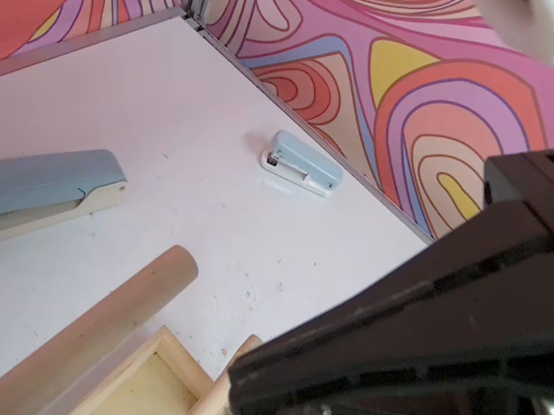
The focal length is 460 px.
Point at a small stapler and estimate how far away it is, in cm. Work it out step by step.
Pixel: (6, 197)
Endpoints: (21, 157), (42, 227)
Apparent size = sqrt((42 - 21)^2 + (227 - 157)^2) = 73 px
Physical size ≈ 6.5 cm
Depth = focal length * physical size / apparent size = 460 * 6.5 / 73 = 41.0 cm
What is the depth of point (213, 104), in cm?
62.8
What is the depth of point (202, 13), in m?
0.767
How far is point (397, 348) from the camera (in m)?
0.093
